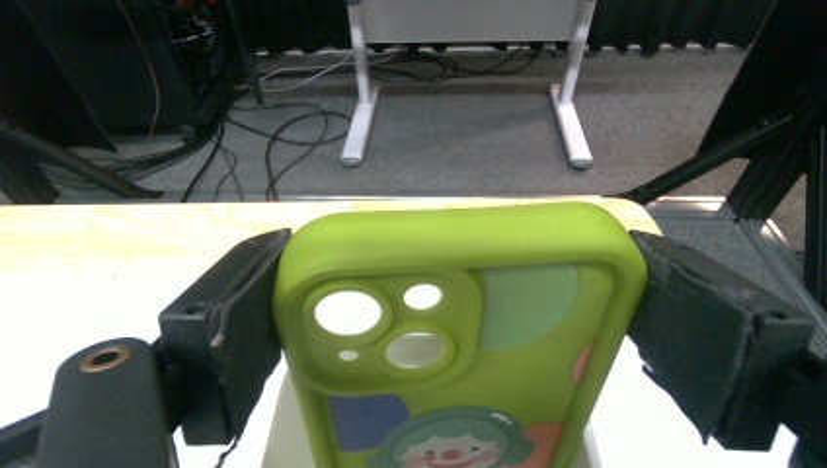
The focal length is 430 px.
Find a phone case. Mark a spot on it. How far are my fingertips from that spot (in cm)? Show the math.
Where the fingertips would meet: at (446, 257), depth ≈ 11.2 cm
Phone case: at (455, 311), depth ≈ 8.1 cm
Forward = object depth - fingertip depth = 8.1 - 11.2 = -3.1 cm
Right of the fingertips ≈ -0.1 cm
Down from the fingertips ≈ 0.8 cm
Straight-line distance = √(forward² + right² + down²) = √((-3.1)² + (-0.1)² + 0.8²) = 3.2 cm
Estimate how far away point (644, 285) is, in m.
0.08
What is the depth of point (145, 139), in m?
1.50
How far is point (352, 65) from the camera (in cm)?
188.6
